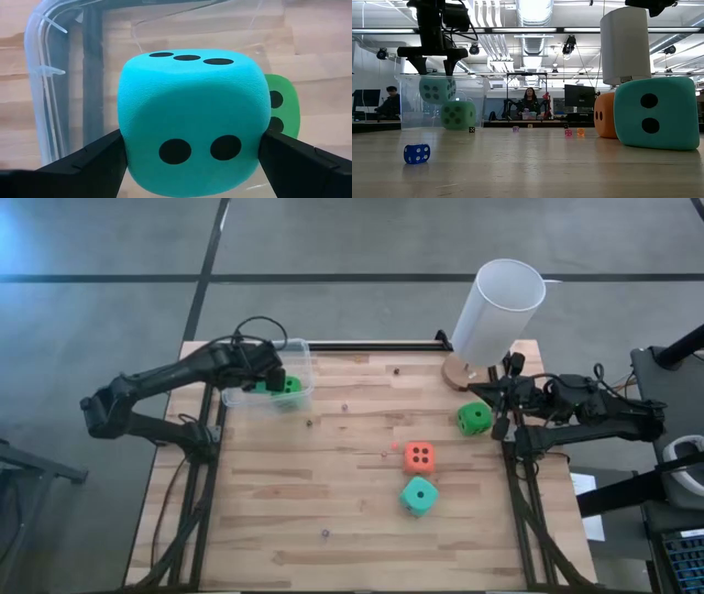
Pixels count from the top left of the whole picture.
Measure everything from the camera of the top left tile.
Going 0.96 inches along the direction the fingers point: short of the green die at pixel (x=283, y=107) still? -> Yes
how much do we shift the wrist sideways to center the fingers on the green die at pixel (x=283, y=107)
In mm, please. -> It's 90 millimeters right.
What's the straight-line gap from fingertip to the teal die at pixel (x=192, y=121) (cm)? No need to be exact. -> 3 centimeters from the fingertips.
